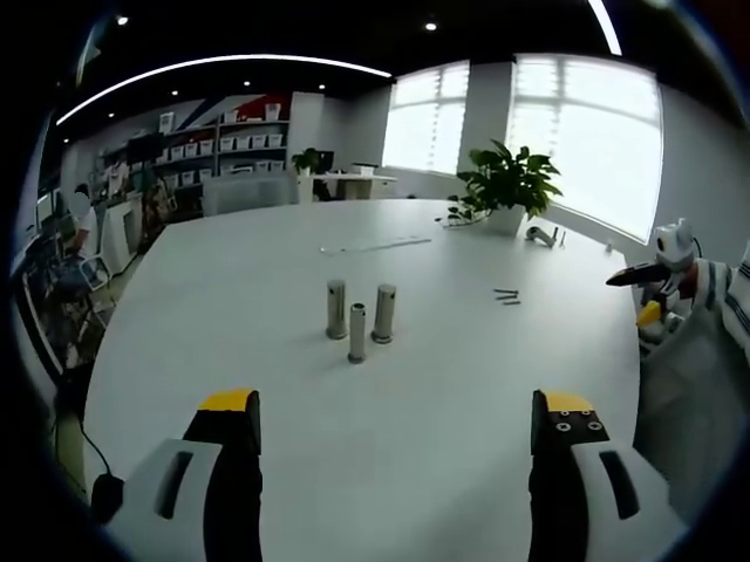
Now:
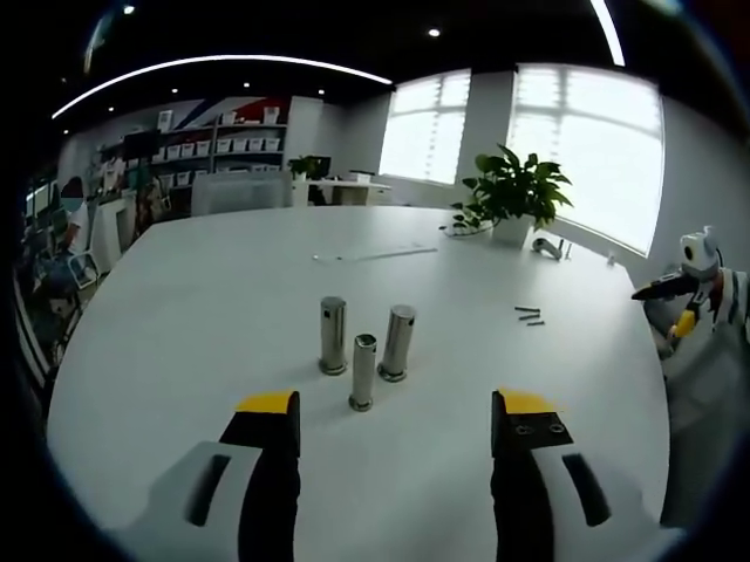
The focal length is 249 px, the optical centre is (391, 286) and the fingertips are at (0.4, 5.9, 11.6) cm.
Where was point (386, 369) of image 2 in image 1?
[376, 334]
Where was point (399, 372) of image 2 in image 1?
[386, 336]
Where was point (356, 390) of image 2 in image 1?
[352, 348]
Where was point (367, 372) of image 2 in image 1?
[360, 331]
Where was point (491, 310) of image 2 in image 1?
[476, 293]
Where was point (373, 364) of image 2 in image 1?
[363, 327]
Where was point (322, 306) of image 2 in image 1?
[328, 286]
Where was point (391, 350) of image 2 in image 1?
[379, 319]
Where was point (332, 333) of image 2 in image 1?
[335, 306]
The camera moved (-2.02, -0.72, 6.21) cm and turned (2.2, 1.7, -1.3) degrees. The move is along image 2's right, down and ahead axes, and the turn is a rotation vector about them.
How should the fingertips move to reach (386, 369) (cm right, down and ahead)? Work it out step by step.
Same point in image 1: (376, 334)
Lens distortion: too large to triangulate
Depth by eye ≈ 19.8 cm
Right of the camera ≈ -0.5 cm
Down from the camera ≈ 6.9 cm
Offset = (right, down, depth) − fingertips = (-0.5, 6.9, 19.8) − (0.4, 5.9, 11.6) = (-0.9, 1.0, 8.2) cm
Between the fingers? no
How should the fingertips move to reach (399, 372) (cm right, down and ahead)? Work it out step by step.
Same point in image 1: (386, 336)
Lens distortion: too large to triangulate
Depth by eye ≈ 19.9 cm
Right of the camera ≈ 0.6 cm
Down from the camera ≈ 7.3 cm
Offset = (right, down, depth) − fingertips = (0.6, 7.3, 19.9) − (0.4, 5.9, 11.6) = (0.2, 1.4, 8.3) cm
Between the fingers? no
